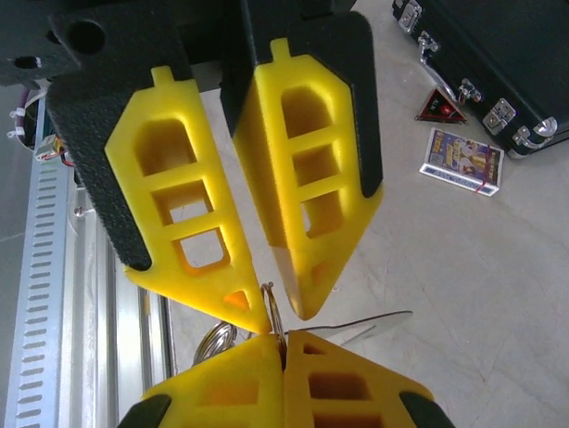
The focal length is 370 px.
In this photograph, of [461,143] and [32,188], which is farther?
[461,143]

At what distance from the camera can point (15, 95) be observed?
17.34 inches

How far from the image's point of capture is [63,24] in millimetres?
63

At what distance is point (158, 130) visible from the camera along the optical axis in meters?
0.069

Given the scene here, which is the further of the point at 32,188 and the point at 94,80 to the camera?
the point at 32,188

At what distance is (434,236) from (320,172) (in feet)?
1.172

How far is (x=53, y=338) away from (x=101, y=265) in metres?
0.076

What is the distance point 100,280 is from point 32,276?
0.066m

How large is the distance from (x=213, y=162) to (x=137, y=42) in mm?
26

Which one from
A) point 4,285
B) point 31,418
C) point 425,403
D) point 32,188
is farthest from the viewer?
point 32,188

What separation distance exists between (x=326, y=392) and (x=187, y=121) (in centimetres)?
6.0

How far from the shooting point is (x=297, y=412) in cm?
5.8

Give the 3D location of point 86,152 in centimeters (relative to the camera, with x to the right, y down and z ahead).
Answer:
(-3.6, -1.1, 6.5)

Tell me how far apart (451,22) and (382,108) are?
0.441ft

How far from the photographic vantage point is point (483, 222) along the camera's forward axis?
41.7cm

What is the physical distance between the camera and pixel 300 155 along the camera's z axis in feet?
0.260

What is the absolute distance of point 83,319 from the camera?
0.333 metres

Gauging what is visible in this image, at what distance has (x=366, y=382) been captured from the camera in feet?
0.219

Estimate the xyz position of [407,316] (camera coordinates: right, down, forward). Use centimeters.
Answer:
(12.2, 10.1, 36.2)

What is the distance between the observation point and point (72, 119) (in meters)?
0.063

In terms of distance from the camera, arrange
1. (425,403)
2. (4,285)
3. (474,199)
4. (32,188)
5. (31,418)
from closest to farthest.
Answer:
(425,403), (31,418), (4,285), (32,188), (474,199)

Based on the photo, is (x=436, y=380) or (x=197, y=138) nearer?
(x=197, y=138)

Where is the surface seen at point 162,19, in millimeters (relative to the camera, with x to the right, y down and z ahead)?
(-23, -36, 67)
